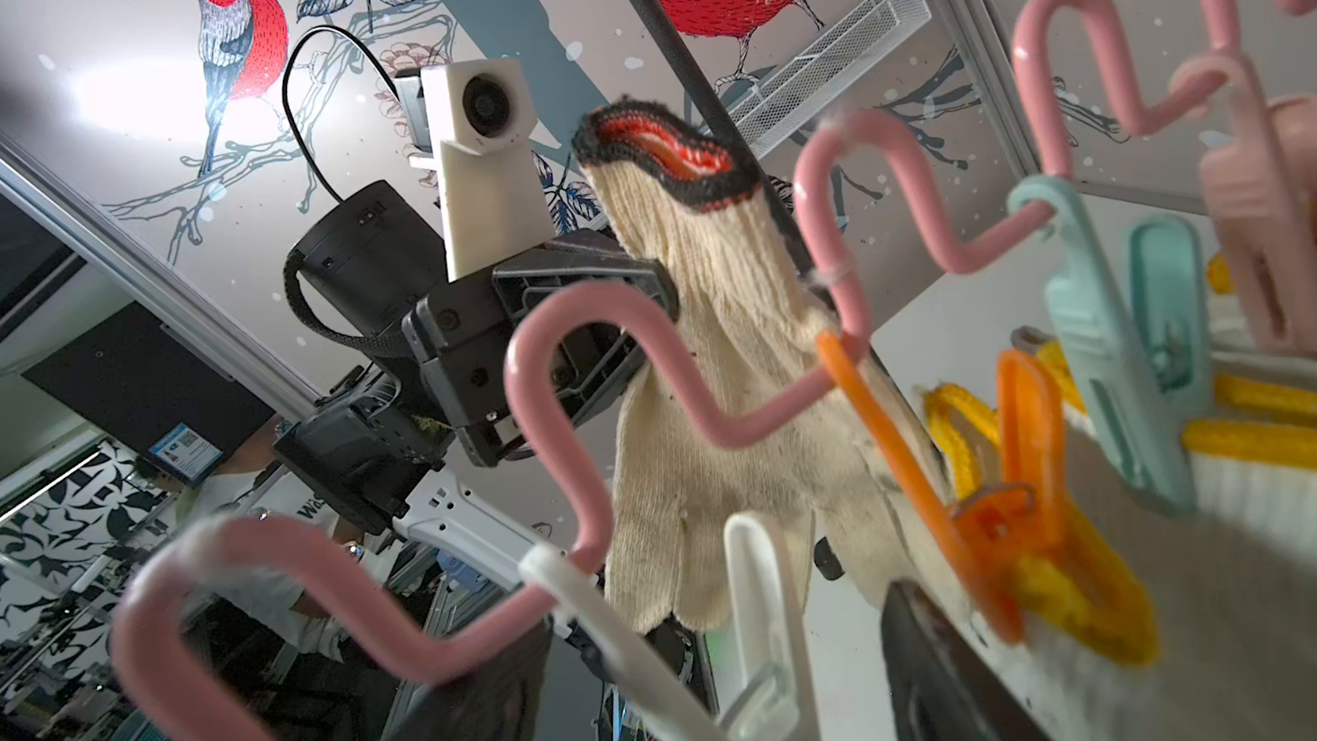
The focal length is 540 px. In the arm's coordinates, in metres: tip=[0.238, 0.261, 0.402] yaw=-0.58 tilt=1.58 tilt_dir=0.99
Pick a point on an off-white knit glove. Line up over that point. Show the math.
Off-white knit glove: pixel (683, 202)
Spot straight below the gripper: (772, 665)
Gap right in the picture ≈ 0.017 m (measured in the arm's xy plane; from this camera angle, the point appears left of the landing spot)
Gap up in the picture ≈ 0.078 m
Picture right, in the arm's axes = (cos(yaw), sin(yaw)) = (cos(-0.58), sin(-0.58)) = (0.836, -0.548)
Picture up, in the arm's axes = (-sin(yaw), cos(yaw)) = (0.548, 0.836)
Move = gap right × picture right + gap up × picture up = 0.017 × (0.836, -0.548) + 0.078 × (0.548, 0.836) = (0.057, 0.056) m
Goal = tip + move = (0.238, 0.261) + (0.057, 0.056) = (0.295, 0.317) m
Distance to move = √(0.057² + 0.056²) = 0.080 m
Lined up before moving (within 0.02 m)? 0.080 ≥ 0.02, so no
